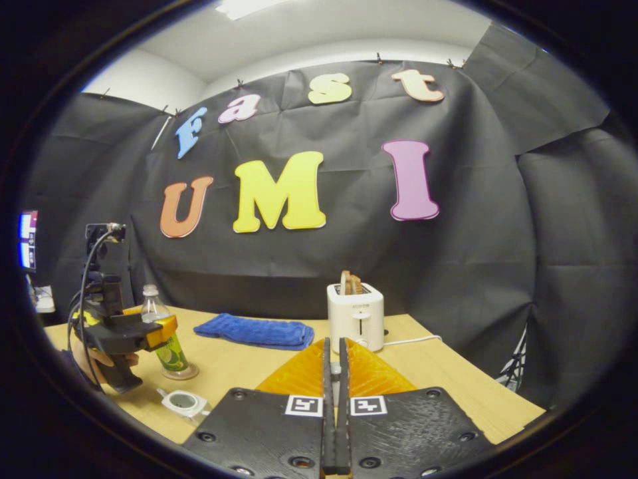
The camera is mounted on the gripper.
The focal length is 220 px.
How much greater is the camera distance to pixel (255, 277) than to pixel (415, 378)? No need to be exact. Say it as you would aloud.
thirty-nine centimetres
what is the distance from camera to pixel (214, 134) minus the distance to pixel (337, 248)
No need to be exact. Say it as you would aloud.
twenty-one centimetres
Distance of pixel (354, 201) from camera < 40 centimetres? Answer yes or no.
no
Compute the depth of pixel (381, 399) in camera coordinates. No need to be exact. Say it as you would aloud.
six centimetres
